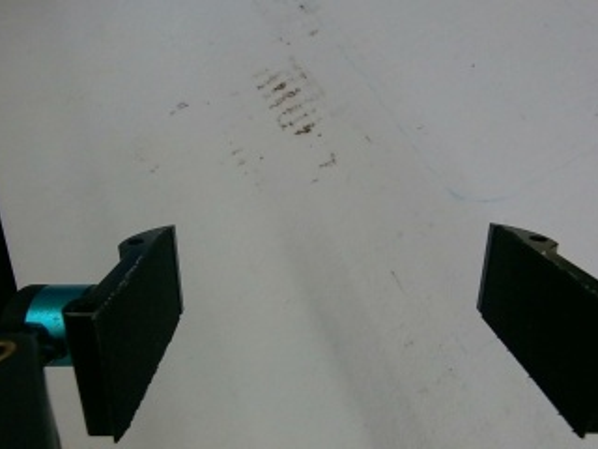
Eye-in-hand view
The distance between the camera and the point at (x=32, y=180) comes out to 12.4 inches.
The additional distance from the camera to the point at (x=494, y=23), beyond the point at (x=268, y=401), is 3.4 inches.
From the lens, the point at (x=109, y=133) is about 12.7 inches away.
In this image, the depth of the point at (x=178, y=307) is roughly 4.0 inches.
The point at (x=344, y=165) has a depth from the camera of 11.7 inches.
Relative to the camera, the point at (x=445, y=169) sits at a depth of 11.5 inches.
